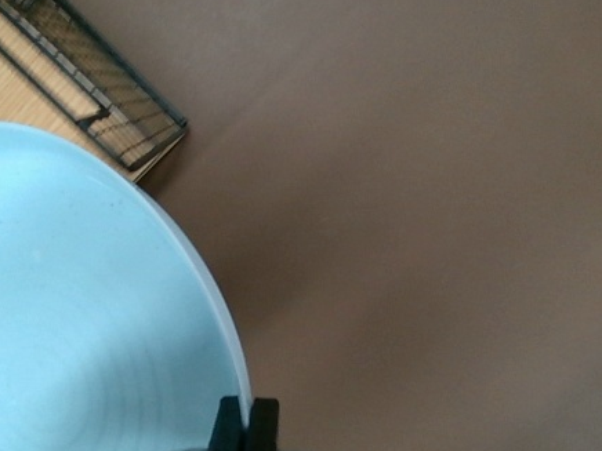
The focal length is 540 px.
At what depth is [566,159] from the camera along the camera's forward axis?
518mm

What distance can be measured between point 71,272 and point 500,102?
0.432 meters

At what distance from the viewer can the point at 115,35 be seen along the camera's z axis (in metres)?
0.450

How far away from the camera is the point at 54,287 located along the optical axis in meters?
0.184

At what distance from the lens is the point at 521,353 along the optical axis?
57.2 centimetres

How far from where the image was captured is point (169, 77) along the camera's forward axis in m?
0.464

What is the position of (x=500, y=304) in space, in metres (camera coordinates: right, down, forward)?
(0.206, 0.082, 0.554)

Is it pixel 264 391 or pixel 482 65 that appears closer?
pixel 482 65

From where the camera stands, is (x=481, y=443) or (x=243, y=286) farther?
(x=481, y=443)

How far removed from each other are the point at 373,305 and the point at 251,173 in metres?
0.181

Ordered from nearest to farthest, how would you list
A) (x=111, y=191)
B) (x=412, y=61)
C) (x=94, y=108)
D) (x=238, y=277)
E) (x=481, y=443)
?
(x=111, y=191), (x=94, y=108), (x=412, y=61), (x=238, y=277), (x=481, y=443)

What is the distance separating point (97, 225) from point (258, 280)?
1.159 ft

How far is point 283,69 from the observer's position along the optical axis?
47.2cm

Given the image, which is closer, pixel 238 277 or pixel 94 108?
pixel 94 108

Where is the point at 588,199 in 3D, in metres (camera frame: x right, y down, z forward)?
(0.284, -0.026, 0.532)

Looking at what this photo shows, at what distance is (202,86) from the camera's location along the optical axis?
469 millimetres

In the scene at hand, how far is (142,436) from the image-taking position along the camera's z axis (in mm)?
183

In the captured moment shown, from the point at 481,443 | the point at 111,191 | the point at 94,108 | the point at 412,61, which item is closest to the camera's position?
the point at 111,191

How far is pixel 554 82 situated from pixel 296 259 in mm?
291

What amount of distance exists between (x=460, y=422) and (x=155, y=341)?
1.649 feet

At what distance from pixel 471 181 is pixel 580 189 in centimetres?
11.2

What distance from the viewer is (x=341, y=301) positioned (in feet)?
1.759

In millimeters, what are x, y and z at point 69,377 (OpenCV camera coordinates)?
(-84, 55, 189)
